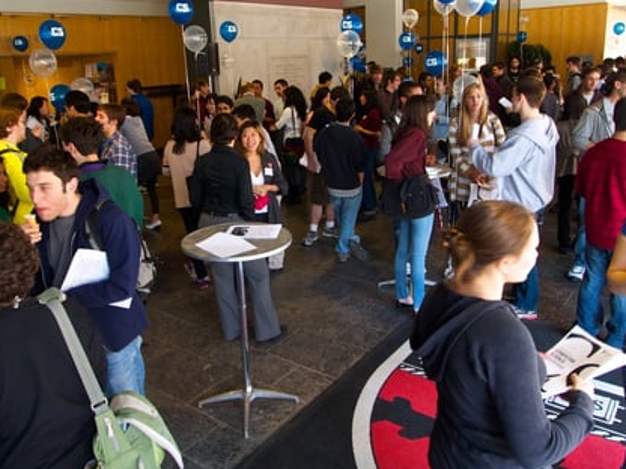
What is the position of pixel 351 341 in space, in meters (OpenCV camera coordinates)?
(0.26, 0.73, 3.90)

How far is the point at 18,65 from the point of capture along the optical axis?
422 inches

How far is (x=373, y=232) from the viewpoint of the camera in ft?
20.2

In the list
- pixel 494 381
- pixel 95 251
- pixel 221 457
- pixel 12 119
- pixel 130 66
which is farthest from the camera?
pixel 130 66

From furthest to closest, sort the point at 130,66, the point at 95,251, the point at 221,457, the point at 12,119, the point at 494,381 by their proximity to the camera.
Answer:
the point at 130,66 > the point at 12,119 > the point at 221,457 > the point at 95,251 > the point at 494,381

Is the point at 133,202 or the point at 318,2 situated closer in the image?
the point at 133,202

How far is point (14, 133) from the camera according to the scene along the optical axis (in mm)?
3514

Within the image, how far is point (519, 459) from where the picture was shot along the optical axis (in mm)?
1334

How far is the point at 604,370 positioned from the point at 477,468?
1.34ft

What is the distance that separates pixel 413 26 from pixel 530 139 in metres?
12.3

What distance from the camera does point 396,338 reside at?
3920mm

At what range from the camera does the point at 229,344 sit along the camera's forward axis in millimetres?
3911

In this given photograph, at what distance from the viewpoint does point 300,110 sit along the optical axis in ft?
22.2

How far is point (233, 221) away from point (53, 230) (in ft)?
4.97

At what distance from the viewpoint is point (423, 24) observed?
15.2 meters

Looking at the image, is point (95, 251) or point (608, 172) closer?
point (95, 251)

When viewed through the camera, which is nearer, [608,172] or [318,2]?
[608,172]

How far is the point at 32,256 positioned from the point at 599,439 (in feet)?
9.11

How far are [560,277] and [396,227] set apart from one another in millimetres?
1641

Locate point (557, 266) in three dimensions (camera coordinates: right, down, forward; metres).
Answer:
(2.17, 0.27, 5.01)

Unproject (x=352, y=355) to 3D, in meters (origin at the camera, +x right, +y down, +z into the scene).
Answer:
(0.26, 0.78, 3.73)

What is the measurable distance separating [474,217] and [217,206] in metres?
2.52

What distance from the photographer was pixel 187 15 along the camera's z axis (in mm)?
7075
